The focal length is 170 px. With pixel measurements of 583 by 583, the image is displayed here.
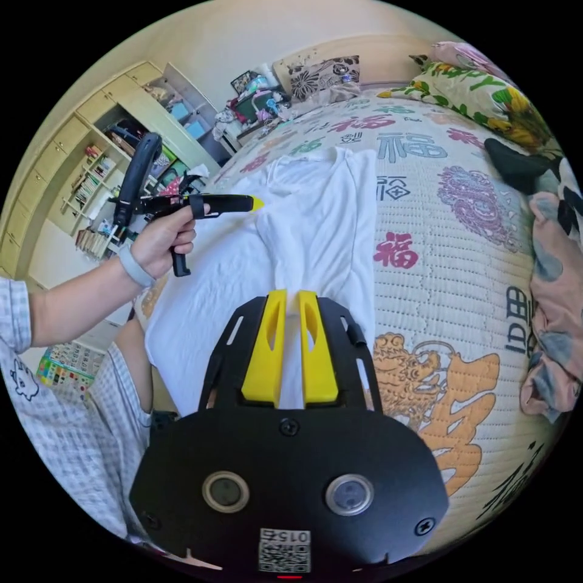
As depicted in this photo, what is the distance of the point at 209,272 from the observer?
10.97 inches

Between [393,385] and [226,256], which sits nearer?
[393,385]

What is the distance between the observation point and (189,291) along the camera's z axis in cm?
29.5

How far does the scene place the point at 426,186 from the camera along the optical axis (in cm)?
14.7

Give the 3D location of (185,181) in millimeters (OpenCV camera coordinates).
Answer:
(-718, -777, 885)

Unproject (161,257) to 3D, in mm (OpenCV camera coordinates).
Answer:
(-174, -50, 189)

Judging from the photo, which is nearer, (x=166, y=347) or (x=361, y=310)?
(x=361, y=310)

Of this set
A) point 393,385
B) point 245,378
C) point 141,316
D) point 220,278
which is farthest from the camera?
point 141,316

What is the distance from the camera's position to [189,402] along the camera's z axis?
0.641ft

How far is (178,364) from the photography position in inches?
9.32

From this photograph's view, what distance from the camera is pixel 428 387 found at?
3.48 inches

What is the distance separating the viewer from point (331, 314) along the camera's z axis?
94mm

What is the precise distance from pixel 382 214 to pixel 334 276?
95 mm

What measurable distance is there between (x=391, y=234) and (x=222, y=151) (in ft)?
9.38

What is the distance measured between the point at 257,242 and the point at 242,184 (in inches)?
11.05

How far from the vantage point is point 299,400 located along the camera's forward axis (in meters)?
0.13

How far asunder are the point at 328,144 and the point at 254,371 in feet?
1.48

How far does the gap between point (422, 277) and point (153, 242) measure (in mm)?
294

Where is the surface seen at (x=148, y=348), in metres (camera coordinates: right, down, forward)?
(-0.367, 0.140, 0.337)

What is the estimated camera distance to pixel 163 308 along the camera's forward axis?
346 mm

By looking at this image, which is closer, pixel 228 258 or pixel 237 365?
pixel 237 365

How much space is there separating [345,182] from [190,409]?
38.9 centimetres

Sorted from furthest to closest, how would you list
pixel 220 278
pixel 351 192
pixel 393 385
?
pixel 220 278 → pixel 351 192 → pixel 393 385
